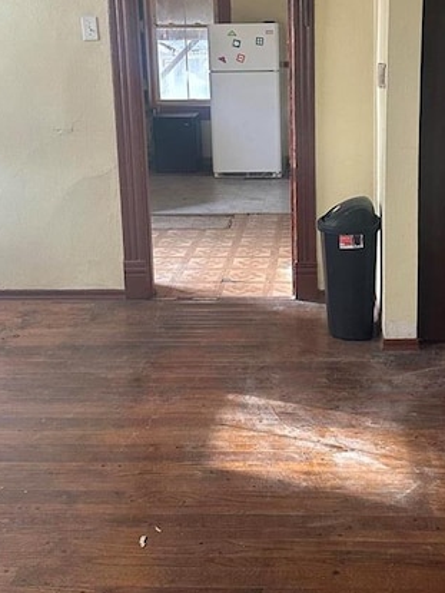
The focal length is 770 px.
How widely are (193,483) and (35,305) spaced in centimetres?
203

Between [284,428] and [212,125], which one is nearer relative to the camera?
[284,428]

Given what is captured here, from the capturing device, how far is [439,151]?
324 centimetres

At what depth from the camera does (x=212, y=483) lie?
259 cm

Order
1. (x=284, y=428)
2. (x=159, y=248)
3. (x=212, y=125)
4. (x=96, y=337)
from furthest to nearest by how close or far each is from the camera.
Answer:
(x=212, y=125) > (x=159, y=248) > (x=96, y=337) > (x=284, y=428)

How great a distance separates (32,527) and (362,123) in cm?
250

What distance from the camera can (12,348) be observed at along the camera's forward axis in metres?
3.78

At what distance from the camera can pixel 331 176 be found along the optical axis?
399 cm

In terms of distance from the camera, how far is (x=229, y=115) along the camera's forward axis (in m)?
7.50

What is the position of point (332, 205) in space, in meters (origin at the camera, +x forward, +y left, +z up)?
(4.03, -0.58, 0.48)

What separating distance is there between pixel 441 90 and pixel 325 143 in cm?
88

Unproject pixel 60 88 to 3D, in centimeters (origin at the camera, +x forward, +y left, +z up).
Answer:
(406, 85, 110)

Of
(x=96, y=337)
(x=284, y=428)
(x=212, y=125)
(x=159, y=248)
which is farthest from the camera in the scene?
(x=212, y=125)

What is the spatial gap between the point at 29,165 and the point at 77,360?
1217 mm

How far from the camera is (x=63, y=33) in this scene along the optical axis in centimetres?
396

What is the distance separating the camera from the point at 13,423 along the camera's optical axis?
121 inches

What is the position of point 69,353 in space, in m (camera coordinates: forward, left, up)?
(3.69, 0.70, -0.25)

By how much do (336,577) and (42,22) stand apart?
10.1 ft

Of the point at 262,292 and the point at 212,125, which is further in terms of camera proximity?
the point at 212,125

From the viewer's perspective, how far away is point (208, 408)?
308 centimetres

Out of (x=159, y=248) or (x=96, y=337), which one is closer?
(x=96, y=337)

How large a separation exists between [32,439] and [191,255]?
237cm

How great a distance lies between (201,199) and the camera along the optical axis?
22.3ft
